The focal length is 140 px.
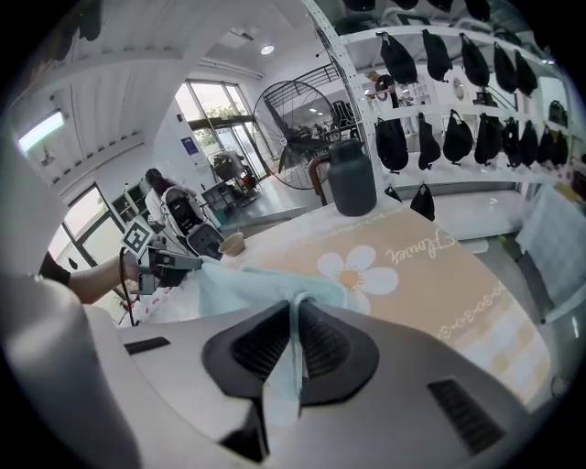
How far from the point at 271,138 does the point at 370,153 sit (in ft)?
19.785

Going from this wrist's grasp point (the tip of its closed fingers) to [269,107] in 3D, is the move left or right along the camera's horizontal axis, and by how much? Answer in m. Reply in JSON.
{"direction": "left", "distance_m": 0.177}

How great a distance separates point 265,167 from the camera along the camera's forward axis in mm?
5321

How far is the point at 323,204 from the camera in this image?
1218 mm

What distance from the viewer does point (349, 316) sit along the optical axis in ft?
0.266

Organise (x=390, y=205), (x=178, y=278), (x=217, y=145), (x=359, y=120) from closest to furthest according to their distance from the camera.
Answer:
(x=178, y=278)
(x=390, y=205)
(x=359, y=120)
(x=217, y=145)

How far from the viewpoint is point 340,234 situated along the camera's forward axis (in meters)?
0.378

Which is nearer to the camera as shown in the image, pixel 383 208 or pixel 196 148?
pixel 383 208

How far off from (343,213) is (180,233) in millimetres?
1363

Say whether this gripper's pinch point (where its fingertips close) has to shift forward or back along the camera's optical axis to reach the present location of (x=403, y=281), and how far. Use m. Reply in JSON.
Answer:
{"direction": "forward", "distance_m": 0.098}

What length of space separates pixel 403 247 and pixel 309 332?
282mm

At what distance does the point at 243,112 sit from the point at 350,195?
6.596 m

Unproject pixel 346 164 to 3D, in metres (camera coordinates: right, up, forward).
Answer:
(0.135, 0.182, 0.333)

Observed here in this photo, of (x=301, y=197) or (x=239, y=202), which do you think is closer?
(x=301, y=197)

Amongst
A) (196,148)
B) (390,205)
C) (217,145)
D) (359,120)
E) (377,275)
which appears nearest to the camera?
(377,275)

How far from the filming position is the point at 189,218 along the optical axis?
1.202 metres

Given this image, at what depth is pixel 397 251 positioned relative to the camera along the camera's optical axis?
0.257 meters

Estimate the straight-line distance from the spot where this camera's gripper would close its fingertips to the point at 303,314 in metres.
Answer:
0.019

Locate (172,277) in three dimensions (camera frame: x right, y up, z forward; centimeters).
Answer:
(-30.2, -10.9, 26.4)

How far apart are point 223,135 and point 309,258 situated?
525.1 cm

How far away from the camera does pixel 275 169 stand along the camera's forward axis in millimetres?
5309

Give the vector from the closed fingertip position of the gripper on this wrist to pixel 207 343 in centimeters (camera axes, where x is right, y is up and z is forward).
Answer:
(-3.5, 0.0, -5.8)

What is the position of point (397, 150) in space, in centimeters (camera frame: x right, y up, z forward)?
(48.7, 39.2, 51.2)

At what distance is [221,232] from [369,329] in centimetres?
304.4

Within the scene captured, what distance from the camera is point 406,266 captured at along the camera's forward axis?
22.4cm

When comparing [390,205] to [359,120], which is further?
[359,120]

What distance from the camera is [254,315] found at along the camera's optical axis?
0.082m
